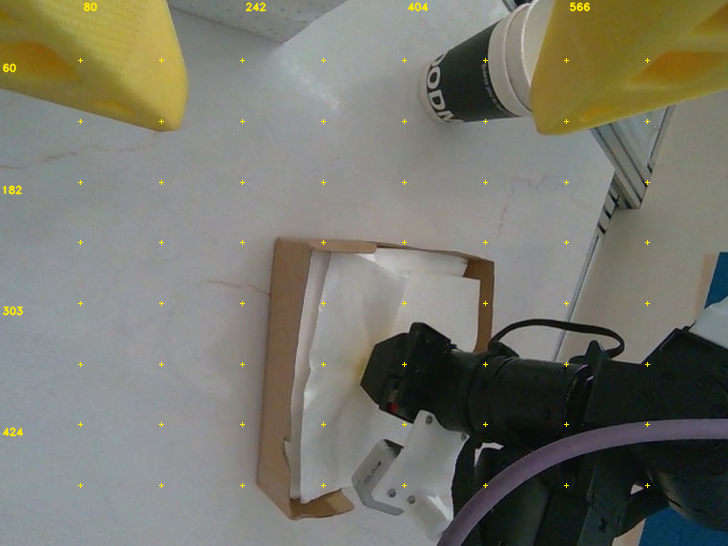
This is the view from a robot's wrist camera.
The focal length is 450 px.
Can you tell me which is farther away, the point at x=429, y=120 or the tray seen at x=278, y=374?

point at x=429, y=120

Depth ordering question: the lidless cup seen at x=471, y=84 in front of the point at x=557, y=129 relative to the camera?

no

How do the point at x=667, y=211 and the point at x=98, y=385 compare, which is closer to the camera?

point at x=98, y=385

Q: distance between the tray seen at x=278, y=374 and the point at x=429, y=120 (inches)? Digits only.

11.2

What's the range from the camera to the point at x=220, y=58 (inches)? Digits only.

12.7

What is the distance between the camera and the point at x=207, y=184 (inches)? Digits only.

12.8

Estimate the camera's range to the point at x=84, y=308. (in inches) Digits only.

11.2

